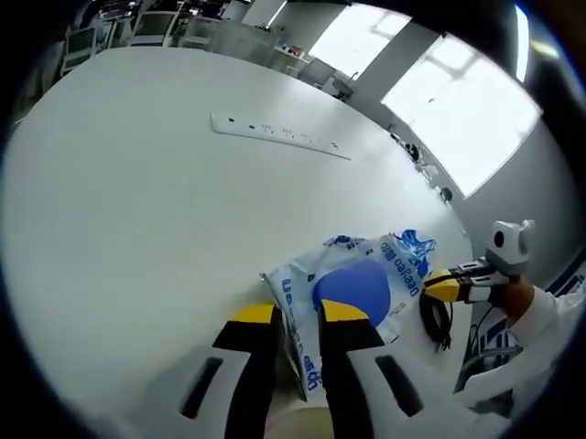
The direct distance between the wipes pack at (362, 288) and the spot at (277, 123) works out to 11.8 inches.
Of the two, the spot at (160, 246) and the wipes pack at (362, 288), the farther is the wipes pack at (362, 288).
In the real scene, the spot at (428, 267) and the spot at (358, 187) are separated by 8.8 inches, point to point.
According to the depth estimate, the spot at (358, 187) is 13.4 inches from the camera.
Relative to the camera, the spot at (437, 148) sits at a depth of 71.8 inches.
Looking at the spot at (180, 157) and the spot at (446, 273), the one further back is the spot at (446, 273).
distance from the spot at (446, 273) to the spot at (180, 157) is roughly 14.3 inches
